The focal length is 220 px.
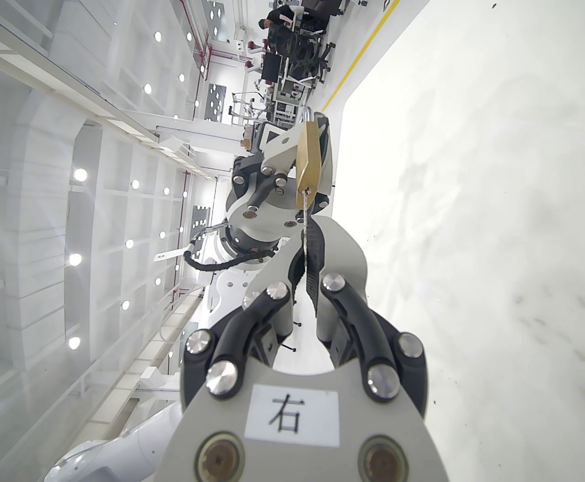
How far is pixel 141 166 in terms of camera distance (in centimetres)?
454.7

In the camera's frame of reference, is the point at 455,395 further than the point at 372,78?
No

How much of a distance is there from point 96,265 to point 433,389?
498.1 centimetres

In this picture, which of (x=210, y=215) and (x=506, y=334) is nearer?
(x=506, y=334)

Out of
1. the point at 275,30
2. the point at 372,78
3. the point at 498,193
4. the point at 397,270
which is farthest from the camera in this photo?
the point at 275,30

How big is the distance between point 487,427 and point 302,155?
27.0 cm

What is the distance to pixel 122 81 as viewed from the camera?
11.728 feet

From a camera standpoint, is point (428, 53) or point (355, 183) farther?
point (355, 183)

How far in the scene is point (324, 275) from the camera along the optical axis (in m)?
0.093

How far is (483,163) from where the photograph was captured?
19.8cm

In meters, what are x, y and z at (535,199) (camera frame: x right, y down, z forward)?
(0.181, -0.021, 0.154)

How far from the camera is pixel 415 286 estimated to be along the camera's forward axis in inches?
10.75

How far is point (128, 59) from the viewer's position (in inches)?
142.16

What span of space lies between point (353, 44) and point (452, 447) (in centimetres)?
347.8

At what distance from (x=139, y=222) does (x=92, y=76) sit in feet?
9.107

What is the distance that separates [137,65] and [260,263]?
218.99 inches

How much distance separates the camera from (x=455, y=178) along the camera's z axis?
0.751ft

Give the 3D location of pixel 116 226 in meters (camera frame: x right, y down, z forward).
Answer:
(-3.406, -0.031, 4.022)

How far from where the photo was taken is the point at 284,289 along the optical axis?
8.4 cm

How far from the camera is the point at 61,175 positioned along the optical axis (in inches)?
113.01

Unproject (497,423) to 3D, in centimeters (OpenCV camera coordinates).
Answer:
(16.6, 16.1, 15.9)

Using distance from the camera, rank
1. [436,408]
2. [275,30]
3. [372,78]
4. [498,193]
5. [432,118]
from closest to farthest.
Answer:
1. [498,193]
2. [436,408]
3. [432,118]
4. [372,78]
5. [275,30]

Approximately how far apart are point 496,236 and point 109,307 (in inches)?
219.29
